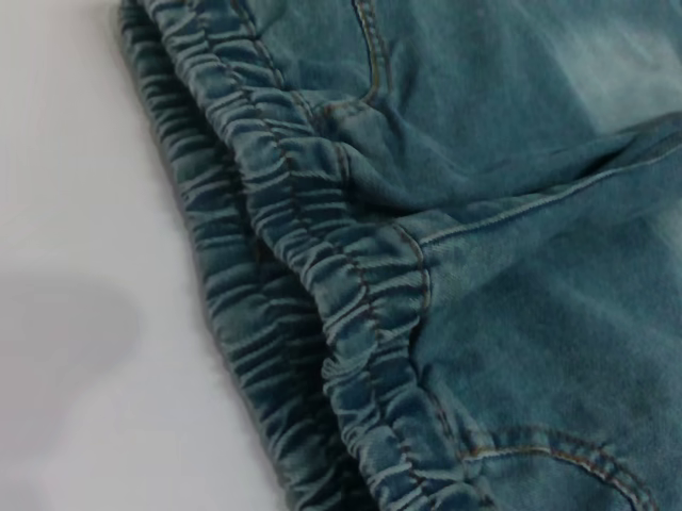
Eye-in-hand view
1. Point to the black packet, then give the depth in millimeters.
Not visible
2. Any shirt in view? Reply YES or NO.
NO
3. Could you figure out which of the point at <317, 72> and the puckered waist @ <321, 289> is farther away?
The point at <317, 72>
